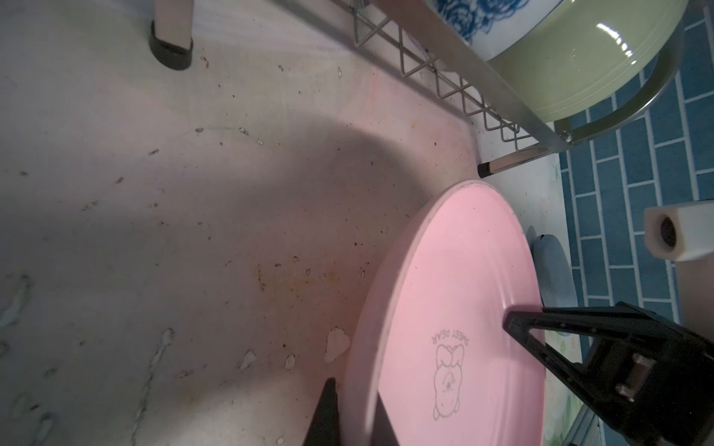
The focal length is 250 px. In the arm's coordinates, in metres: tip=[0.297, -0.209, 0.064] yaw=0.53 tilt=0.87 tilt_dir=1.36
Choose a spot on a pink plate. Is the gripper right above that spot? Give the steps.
Pink plate: pixel (459, 383)
Going straight down, the gripper lands at: (281, 355)
Error right in the picture ≈ 0.097 m
Error up in the picture ≈ -0.023 m
Picture right, in the arm's axes = (cos(yaw), sin(yaw)) = (cos(0.53), sin(0.53)) = (0.863, 0.506)
Picture up, in the arm's axes = (-sin(yaw), cos(yaw)) = (-0.506, 0.863)
Move = error right × picture right + error up × picture up = 0.097 × (0.863, 0.506) + (-0.023) × (-0.506, 0.863) = (0.095, 0.029) m
New position = tip + move = (0.297, -0.209) + (0.095, 0.029) = (0.392, -0.180) m
Distance to move = √(0.095² + 0.029²) = 0.099 m
Lined up (within 0.02 m)? 0.099 ≥ 0.02, so no
